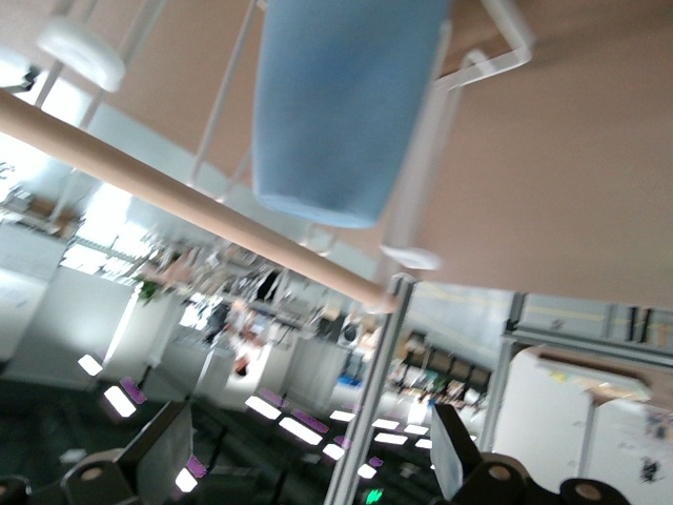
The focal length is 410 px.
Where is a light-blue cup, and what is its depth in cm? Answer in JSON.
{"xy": [343, 104], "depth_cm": 15.6}
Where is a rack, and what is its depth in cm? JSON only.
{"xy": [514, 31], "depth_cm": 23.3}
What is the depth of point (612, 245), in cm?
46.0
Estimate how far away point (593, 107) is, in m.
0.27
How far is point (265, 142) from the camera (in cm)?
16.0
